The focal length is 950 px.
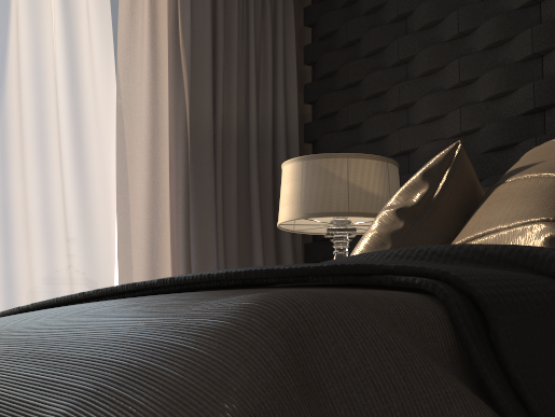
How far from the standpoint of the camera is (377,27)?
13.8 feet

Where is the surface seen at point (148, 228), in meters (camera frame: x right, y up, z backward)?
(-0.57, -0.09, -4.23)

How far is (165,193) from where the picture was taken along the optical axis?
4244 mm

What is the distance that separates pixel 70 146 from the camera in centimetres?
413

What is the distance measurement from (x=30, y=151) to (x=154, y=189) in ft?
1.83

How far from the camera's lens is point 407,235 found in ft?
6.90

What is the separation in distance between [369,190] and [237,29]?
169 cm

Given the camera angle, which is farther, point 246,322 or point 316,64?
point 316,64

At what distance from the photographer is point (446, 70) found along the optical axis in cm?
377

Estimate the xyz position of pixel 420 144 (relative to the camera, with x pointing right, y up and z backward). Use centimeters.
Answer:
(59, 26, -389)

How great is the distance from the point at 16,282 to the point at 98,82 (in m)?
0.96

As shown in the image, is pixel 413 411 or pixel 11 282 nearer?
pixel 413 411

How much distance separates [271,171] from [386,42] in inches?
35.2

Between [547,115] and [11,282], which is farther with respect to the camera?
[11,282]

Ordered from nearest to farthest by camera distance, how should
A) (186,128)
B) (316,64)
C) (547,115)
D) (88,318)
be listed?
(88,318) → (547,115) → (186,128) → (316,64)

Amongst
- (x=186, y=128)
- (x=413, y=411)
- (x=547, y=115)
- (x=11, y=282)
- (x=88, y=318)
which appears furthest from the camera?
(x=186, y=128)

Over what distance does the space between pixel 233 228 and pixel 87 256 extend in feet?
2.34

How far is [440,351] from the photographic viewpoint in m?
0.69

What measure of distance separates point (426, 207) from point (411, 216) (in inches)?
1.7

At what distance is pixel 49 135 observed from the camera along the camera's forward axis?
4.01 metres

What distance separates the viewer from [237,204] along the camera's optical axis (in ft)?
14.8

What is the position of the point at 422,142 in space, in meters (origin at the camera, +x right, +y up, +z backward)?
(0.60, 0.27, -3.88)

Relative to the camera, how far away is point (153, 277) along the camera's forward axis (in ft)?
13.7
